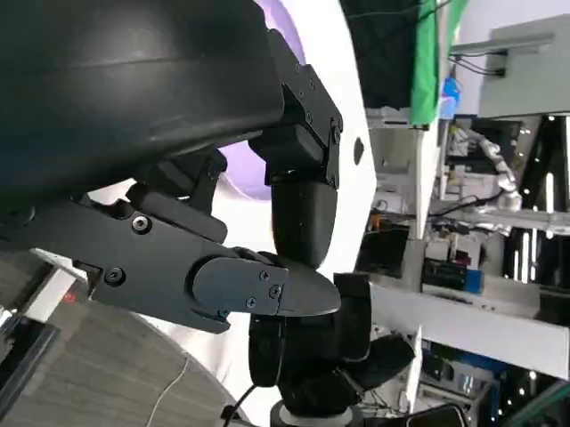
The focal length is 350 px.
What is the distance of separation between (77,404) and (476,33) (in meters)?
2.663

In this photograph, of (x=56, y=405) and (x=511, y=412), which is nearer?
(x=56, y=405)

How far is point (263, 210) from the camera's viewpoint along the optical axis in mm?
411

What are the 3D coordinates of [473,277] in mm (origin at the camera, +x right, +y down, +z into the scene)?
(2568, 876, 4878)

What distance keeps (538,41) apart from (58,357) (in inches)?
75.32

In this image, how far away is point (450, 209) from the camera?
9.247ft

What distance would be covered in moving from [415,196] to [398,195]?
5.375 feet

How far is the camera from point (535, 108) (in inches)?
48.86

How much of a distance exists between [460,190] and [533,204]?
955mm

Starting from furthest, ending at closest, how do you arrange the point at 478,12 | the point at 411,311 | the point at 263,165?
the point at 411,311 → the point at 478,12 → the point at 263,165

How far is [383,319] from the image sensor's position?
3.444 meters

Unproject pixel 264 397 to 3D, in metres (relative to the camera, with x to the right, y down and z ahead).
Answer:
(-0.035, 0.249, 0.473)

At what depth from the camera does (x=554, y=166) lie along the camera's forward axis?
3615 millimetres

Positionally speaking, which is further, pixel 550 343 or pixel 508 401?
pixel 508 401

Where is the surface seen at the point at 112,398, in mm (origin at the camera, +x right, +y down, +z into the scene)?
(-556, 579, 1090)

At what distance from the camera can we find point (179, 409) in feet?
4.524

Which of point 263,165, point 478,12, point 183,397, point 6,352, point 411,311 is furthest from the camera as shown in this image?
point 411,311

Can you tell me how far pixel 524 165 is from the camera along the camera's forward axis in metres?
3.786

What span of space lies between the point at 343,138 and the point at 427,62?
45.2cm

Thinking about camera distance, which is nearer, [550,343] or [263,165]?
[263,165]

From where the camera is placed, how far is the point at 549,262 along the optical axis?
14.070 ft

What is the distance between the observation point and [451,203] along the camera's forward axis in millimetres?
2838

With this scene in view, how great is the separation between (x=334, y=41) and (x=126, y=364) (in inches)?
44.40
